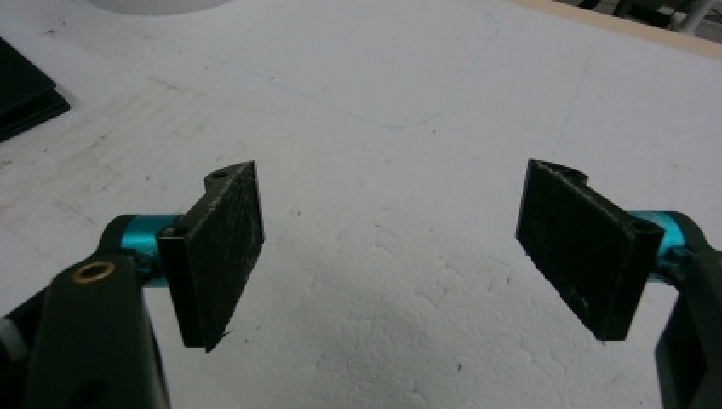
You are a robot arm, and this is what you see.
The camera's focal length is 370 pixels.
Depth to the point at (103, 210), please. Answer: 0.184m
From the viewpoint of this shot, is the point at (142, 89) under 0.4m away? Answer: yes
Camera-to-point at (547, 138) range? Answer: 0.220m
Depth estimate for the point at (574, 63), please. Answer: 0.267m
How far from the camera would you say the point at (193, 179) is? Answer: 0.197m
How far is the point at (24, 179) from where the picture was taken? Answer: 0.196m
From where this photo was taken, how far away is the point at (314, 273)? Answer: 0.165m
